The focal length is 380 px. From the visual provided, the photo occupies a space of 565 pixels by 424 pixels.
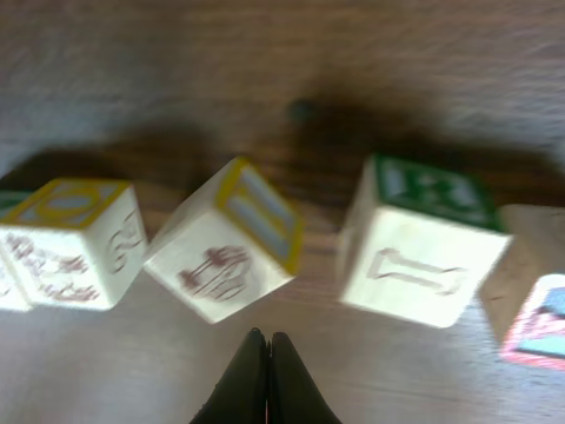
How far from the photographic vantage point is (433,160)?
107 mm

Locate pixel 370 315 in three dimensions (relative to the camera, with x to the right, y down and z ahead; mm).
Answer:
(32, 38, 141)

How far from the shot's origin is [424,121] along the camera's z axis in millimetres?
102

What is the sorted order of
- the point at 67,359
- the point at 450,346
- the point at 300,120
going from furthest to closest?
the point at 67,359
the point at 450,346
the point at 300,120

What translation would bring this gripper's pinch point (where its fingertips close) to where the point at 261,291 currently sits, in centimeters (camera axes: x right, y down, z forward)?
(-0.1, -1.4, 0.5)

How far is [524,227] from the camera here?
0.329 feet

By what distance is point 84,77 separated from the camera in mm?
108

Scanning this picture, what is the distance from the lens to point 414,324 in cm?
14.0

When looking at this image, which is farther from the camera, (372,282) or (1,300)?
(1,300)

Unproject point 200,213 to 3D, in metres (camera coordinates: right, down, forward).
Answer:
(-0.020, 0.000, 0.091)

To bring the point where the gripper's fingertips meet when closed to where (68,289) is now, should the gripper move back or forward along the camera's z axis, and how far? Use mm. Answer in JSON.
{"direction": "forward", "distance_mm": 18}

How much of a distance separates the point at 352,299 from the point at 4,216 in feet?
0.34

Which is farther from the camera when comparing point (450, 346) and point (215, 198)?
point (450, 346)

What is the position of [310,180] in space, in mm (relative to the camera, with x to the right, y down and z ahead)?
(8, -9, 116)

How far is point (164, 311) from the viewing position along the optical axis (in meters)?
0.16

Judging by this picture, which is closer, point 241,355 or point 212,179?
point 241,355

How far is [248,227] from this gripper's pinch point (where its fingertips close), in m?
0.03

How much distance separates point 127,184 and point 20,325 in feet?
0.38

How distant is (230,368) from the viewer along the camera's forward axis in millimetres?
73

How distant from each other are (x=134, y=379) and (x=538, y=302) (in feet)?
0.58

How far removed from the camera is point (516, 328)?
94 mm

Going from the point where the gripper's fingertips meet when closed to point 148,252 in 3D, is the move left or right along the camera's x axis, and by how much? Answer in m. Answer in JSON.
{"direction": "left", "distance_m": 0.032}

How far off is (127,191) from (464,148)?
101mm

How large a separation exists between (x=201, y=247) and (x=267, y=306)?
0.198 ft

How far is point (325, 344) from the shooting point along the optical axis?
6.01 inches

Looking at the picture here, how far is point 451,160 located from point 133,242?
101 millimetres

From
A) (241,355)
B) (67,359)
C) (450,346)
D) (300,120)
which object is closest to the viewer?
(241,355)
